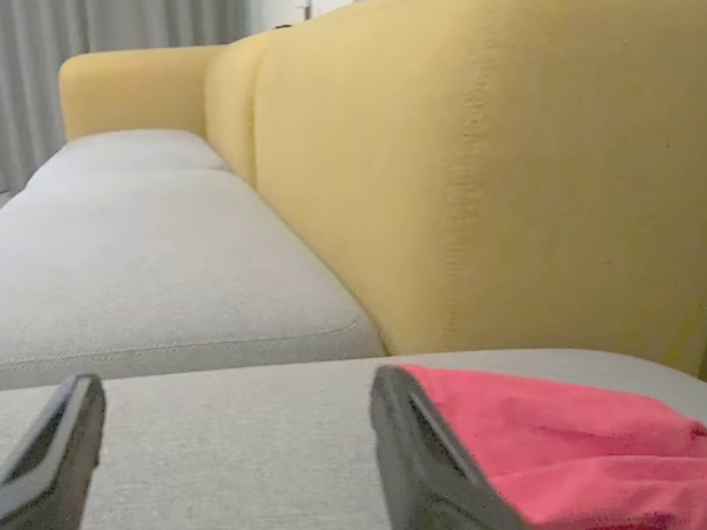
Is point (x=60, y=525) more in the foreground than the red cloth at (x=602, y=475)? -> yes
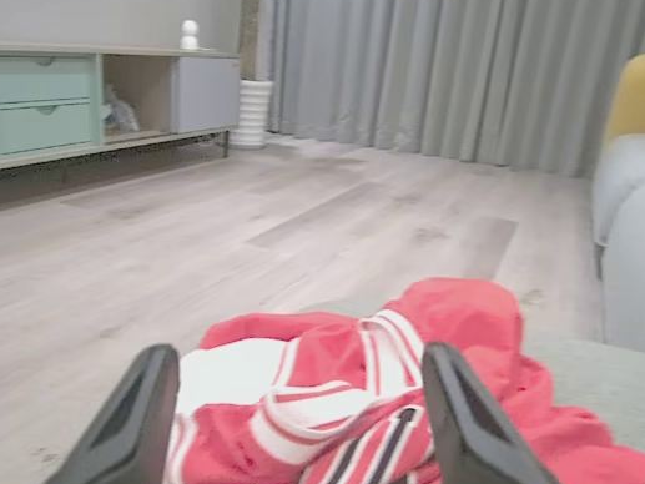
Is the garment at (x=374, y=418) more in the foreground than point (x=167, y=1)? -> yes
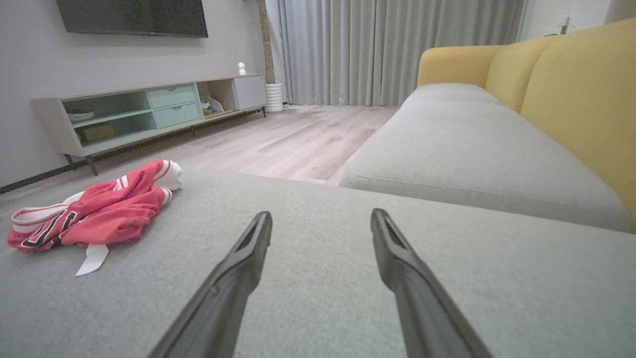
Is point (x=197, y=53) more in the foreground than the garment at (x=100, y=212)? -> no
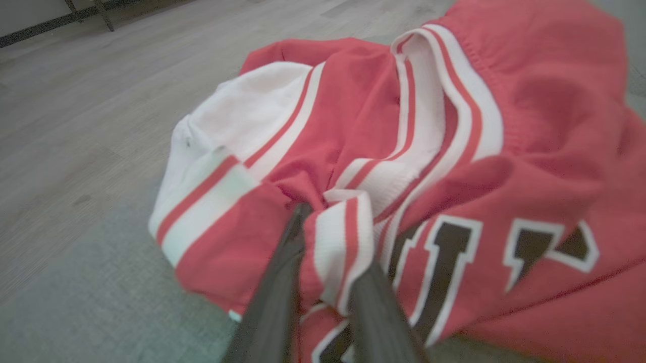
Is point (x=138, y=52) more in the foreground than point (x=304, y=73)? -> no
